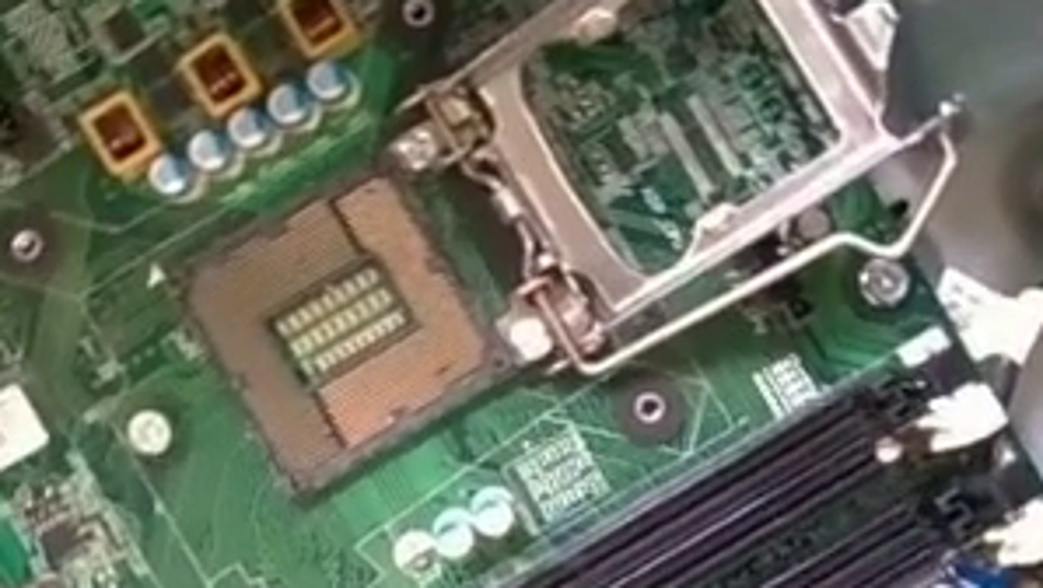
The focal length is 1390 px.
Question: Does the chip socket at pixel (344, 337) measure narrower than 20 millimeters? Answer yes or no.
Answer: No

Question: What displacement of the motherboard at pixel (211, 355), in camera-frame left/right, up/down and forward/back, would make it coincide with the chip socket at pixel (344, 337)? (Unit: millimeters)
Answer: right: 21, then up: 3, then forward: 2

